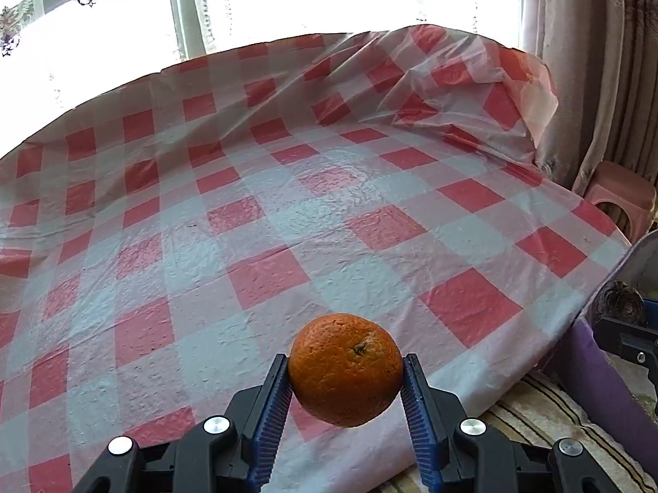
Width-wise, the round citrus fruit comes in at 1.5 inches.
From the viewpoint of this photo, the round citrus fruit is 4.0 inches away.
